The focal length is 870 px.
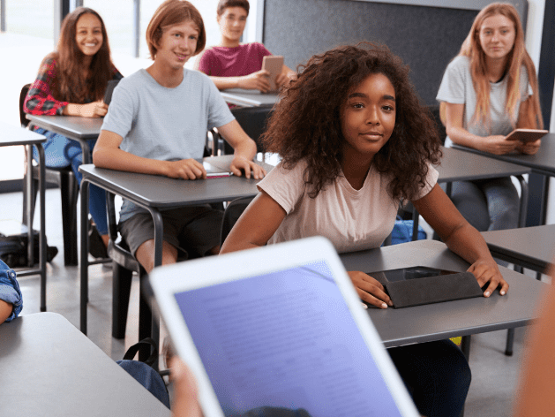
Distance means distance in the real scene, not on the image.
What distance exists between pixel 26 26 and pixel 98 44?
48.0 inches

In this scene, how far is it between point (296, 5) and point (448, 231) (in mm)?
3852

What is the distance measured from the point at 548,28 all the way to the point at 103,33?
7.23ft

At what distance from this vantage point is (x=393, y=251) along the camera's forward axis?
2328 mm

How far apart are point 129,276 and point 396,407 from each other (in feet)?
8.10

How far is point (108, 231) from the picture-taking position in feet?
10.6

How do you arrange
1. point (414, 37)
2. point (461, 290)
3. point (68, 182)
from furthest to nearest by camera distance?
point (414, 37), point (68, 182), point (461, 290)

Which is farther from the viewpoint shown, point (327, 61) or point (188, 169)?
point (188, 169)

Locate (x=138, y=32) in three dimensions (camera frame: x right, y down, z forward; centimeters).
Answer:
(-89, -113, 555)

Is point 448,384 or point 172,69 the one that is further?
point 172,69

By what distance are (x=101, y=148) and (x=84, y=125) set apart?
2.50ft

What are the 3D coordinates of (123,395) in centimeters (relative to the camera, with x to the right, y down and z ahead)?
(-25, 31, 141)

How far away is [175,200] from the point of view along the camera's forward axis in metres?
2.62

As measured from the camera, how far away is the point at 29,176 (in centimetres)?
363

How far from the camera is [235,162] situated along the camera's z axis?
307cm

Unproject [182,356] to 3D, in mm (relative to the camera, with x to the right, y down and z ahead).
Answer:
(-71, 110, 647)

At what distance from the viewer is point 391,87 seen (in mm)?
2225

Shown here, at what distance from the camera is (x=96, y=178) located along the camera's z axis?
2.88 metres

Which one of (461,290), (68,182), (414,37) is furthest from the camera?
(414,37)

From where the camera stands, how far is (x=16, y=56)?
200 inches

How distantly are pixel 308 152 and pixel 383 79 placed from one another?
260mm

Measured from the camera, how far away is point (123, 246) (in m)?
2.95
